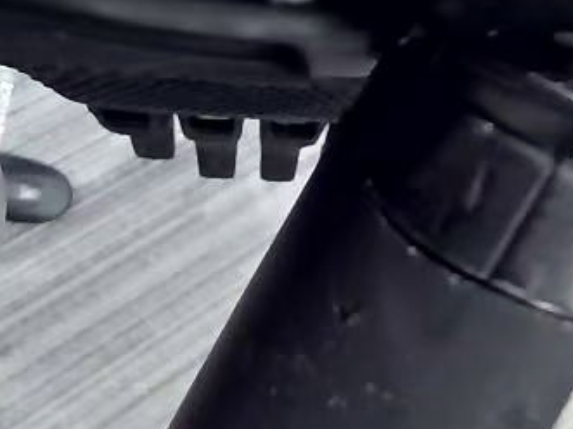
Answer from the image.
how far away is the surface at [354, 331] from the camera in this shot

The range from the camera to the surface at [354, 331] is 7 centimetres.

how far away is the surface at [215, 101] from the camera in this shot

The range from the camera to the surface at [215, 101] is 8 centimetres.

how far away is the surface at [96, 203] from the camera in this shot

The range from the camera to the surface at [96, 203] is 54 centimetres.

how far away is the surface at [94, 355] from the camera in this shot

The range from the camera to the surface at [94, 355] is 55 centimetres.

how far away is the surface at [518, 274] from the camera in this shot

The range from the camera to the surface at [518, 274] is 6 centimetres.

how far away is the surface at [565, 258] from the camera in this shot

The range from the camera to the surface at [565, 258] is 6 centimetres.

